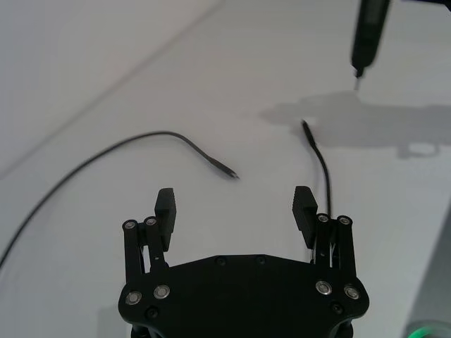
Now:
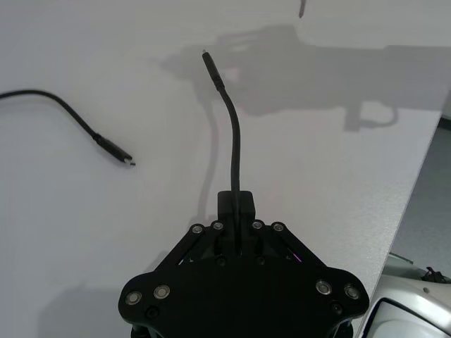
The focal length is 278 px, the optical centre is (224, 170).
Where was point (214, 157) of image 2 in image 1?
[295, 177]
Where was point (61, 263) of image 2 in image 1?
[190, 238]
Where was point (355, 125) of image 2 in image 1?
[405, 156]
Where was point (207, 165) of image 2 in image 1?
[290, 182]
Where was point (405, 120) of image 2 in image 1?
[447, 153]
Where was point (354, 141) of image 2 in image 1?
[404, 167]
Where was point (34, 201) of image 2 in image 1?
hidden
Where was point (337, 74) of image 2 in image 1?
[387, 123]
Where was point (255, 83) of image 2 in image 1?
[323, 129]
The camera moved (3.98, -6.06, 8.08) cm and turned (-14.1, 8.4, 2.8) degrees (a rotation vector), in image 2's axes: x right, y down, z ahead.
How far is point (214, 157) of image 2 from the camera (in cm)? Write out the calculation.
Match in image 1: (295, 177)
Lens distortion: small
Corrected for the turn = (295, 177) rotated by (14.1, -8.4, -2.8) degrees = (253, 106)
Shift in y = 106 - 157 = -51 px
Pixels from centre = 106 - 170 = -64 px
Depth = (focal length · move down - pixels from centre · move ahead) / shift = (278 · (-6.06) - (-64) · 8.08) / (-51) = (-1684.68 - (-517.12)) / (-51) = -1167.56 / (-51) = 22.9 cm
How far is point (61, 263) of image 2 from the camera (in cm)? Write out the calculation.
Match in image 1: (190, 238)
Lens distortion: small
Corrected for the turn = (190, 238) rotated by (14.1, -8.4, -2.8) degrees = (151, 172)
Shift in y = 172 - 263 = -91 px
Pixels from centre = 172 - 170 = 2 px
Depth = (focal length · move down - pixels from centre · move ahead) / shift = (278 · (-6.06) - 2 · 8.08) / (-91) = (-1684.68 - 16.16) / (-91) = -1700.84 / (-91) = 18.7 cm
